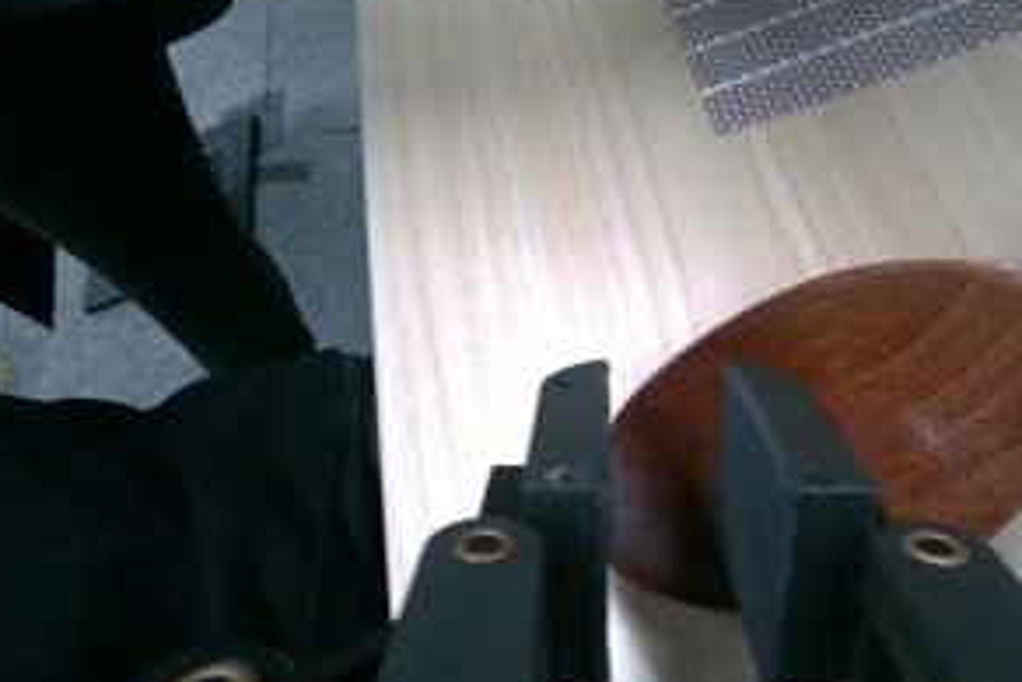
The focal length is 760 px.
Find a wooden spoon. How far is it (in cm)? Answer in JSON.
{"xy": [960, 358], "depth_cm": 8.6}
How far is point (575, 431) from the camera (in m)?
0.08
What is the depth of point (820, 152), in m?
0.14
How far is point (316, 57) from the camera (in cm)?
132.7
